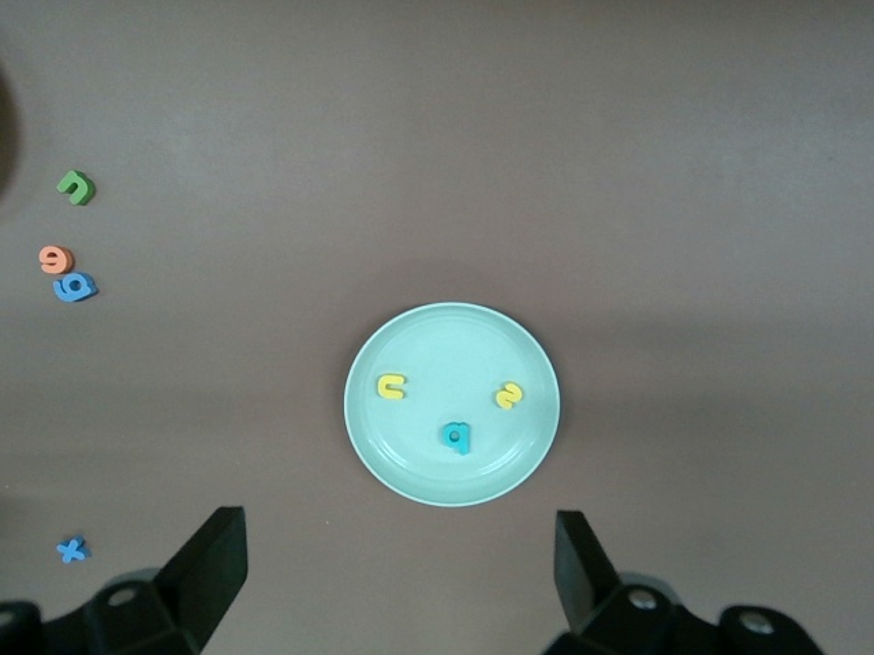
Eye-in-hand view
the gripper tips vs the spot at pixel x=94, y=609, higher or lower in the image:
higher
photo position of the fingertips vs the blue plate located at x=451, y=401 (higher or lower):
lower
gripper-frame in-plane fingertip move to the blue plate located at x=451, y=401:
right 1.0 inches; down 1.9 inches
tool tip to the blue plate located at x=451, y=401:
13.6 inches
